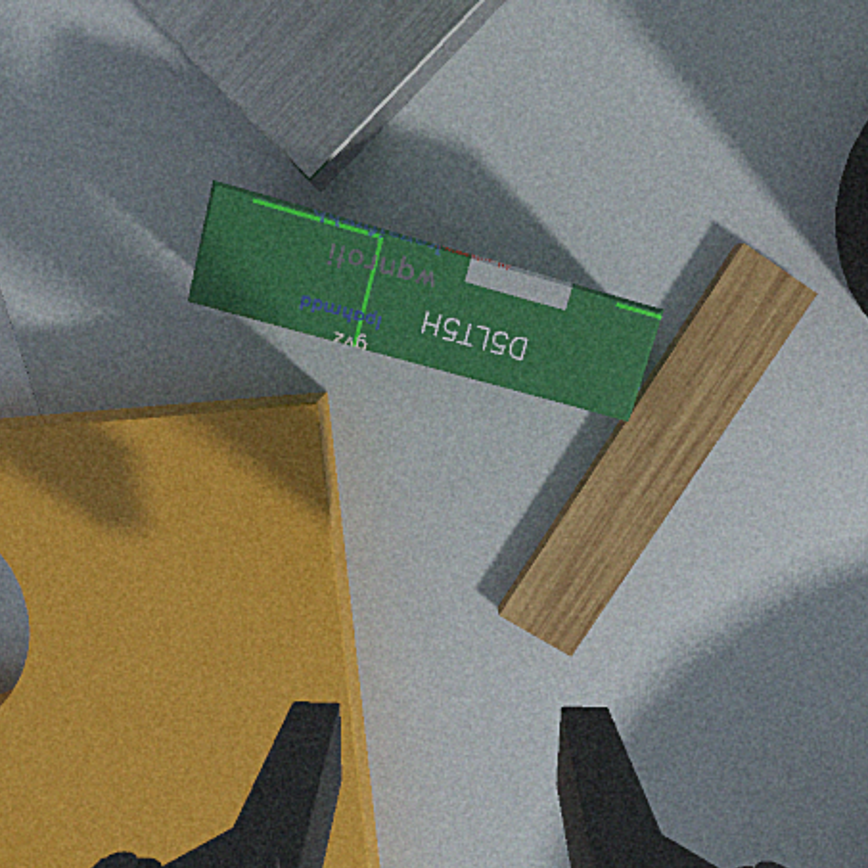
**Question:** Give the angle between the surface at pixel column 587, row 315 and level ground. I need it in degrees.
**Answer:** 0

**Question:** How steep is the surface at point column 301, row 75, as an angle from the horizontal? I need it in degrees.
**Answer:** 0

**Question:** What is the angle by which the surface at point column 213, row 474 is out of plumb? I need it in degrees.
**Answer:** 90

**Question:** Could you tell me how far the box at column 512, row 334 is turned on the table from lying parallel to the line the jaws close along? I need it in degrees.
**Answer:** 14

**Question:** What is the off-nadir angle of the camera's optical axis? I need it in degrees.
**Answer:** 9

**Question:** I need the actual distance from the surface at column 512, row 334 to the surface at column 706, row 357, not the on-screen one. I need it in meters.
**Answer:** 0.05

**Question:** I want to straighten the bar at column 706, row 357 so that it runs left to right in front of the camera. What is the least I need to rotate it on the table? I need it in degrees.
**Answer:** 59

